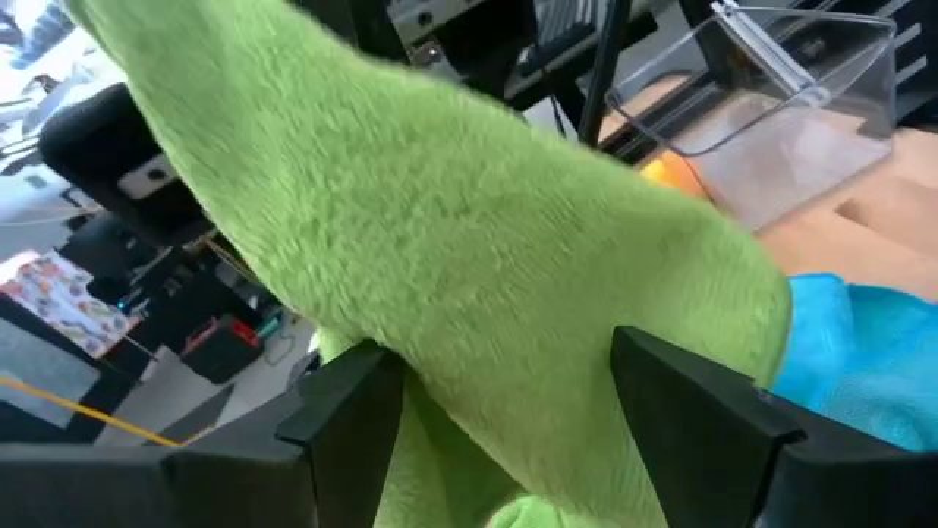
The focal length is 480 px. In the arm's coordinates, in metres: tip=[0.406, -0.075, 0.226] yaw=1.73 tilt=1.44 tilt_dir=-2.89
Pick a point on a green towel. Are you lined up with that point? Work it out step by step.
Green towel: pixel (466, 242)
Going straight down, the gripper lands at: (516, 351)
Error right in the image ≈ 0.007 m, after correcting for the viewing angle (in raw pixels, the point is left of the landing spot)
Error up in the image ≈ 0.001 m
Image right, in the arm's axes = (cos(yaw), sin(yaw)) = (cos(1.73), sin(1.73)) = (-0.159, 0.987)
Image up, in the arm's axes = (-sin(yaw), cos(yaw)) = (-0.987, -0.159)
Move = error right · image right + error up · image up = 0.007 · (-0.159, 0.987) + 0.001 · (-0.987, -0.159) = (-0.002, 0.007) m
Goal = tip + move = (0.406, -0.075) + (-0.002, 0.007) = (0.404, -0.068) m
Length of the move = √((-0.002)² + 0.007²) = 0.007 m
Lined up (within 0.02 m)? 0.007 < 0.02, so yes
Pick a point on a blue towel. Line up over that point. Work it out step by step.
Blue towel: pixel (858, 374)
Going straight down, the gripper lands at: (516, 351)
Error right in the image ≈ 0.091 m
Error up in the image ≈ 0.093 m, after correcting for the viewing angle (in raw pixels, the point is below the landing spot)
Image right, in the arm's axes = (cos(yaw), sin(yaw)) = (cos(1.73), sin(1.73)) = (-0.159, 0.987)
Image up, in the arm's axes = (-sin(yaw), cos(yaw)) = (-0.987, -0.159)
Move = error right · image right + error up · image up = 0.091 · (-0.159, 0.987) + 0.093 · (-0.987, -0.159) = (-0.106, 0.075) m
Goal = tip + move = (0.406, -0.075) + (-0.106, 0.075) = (0.300, 0.000) m
Length of the move = √((-0.106)² + 0.075²) = 0.130 m
Lined up before the move (within 0.02 m)? 0.130 ≥ 0.02, so no
